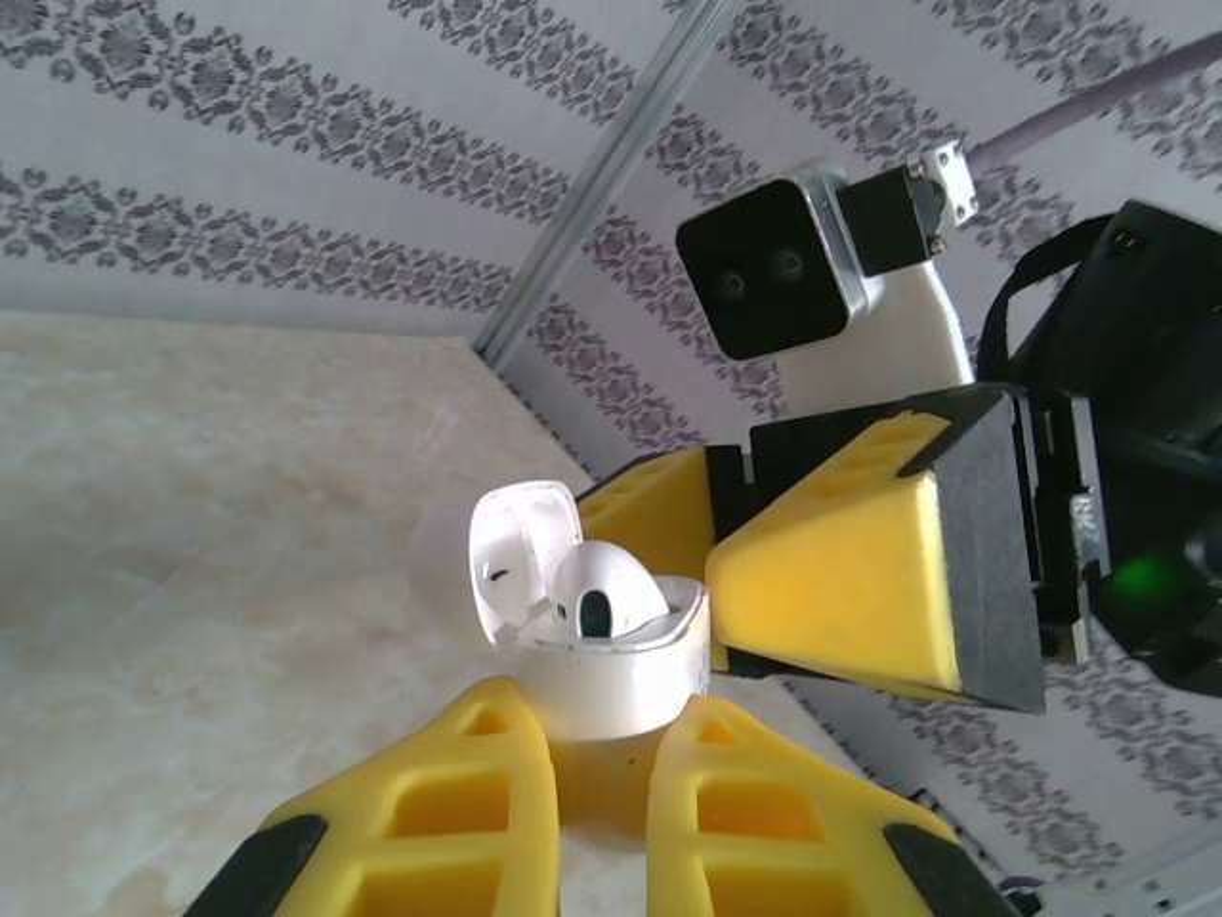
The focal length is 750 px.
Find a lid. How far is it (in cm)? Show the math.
Position in the image: (524, 524)
Opposite edges: (516, 483), (534, 610)
Apparent size = √((534 - 516)² + (610 - 483)²) = 128 px
Physical size ≈ 1.7 cm
Depth = focal length · physical size / apparent size = 750 · 1.7 / 128 = 10.0 cm
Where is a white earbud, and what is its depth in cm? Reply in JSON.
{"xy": [604, 593], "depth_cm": 8.9}
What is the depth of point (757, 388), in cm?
83.9
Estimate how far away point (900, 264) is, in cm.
17.8
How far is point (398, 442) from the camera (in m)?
0.700
